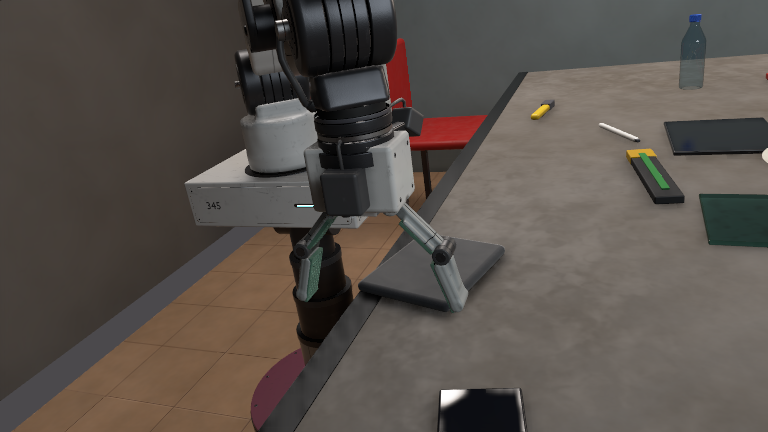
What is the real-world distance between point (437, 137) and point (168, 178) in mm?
1350

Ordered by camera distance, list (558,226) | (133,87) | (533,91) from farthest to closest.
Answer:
(133,87) → (533,91) → (558,226)

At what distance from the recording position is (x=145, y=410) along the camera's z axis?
6.270 feet

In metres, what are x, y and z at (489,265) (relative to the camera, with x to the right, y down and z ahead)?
(0.163, 0.076, 0.884)

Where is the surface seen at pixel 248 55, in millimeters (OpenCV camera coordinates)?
(-261, -309, 1102)

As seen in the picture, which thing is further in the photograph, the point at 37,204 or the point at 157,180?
the point at 157,180

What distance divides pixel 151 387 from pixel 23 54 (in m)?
1.32

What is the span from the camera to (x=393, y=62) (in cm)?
290.3

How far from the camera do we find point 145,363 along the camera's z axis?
2.17 metres

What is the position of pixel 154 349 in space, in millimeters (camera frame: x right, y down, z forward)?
(-902, 525, 2253)

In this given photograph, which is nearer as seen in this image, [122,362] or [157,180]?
[122,362]

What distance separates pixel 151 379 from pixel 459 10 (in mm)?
2554

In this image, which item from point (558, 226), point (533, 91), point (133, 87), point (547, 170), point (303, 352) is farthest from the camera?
point (133, 87)

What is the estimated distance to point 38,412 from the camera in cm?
197.9

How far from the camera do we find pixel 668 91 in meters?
1.80

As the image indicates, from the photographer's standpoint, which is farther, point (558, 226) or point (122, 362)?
point (122, 362)

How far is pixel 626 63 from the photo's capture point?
317.4 centimetres

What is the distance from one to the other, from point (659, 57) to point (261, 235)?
2.38 metres

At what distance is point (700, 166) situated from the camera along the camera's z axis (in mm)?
1177

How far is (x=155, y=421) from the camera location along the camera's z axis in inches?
72.93

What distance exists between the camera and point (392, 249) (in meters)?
1.00

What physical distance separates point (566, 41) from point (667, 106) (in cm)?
174.0

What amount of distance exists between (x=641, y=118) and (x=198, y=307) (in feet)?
6.29
